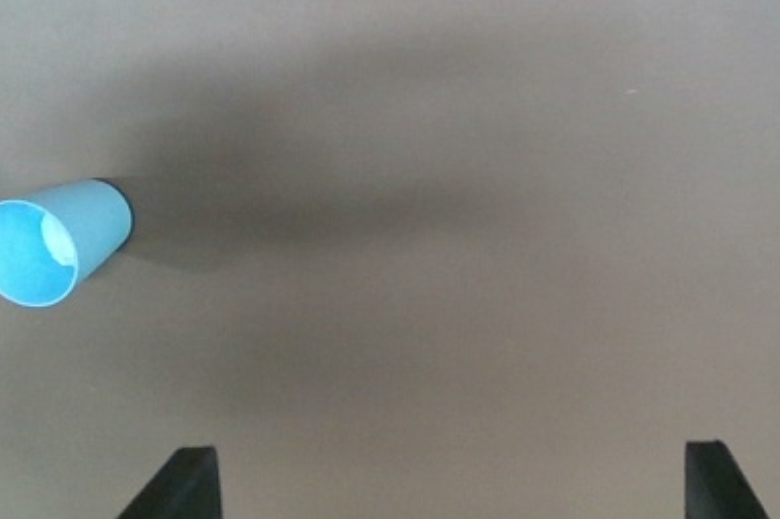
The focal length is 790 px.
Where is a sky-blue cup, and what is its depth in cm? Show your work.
Position in the image: (43, 242)
Edge pixels: (40, 192), (69, 292)
Span in the image = √((69 - 40)² + (292 - 192)²) = 104 px
Actual span ≈ 7.2 cm
Depth = focal length × actual span / span in the image = 790 × 7.2 / 104 = 54.7 cm
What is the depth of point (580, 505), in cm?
62.2
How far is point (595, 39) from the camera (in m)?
0.519
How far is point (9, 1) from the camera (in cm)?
56.6
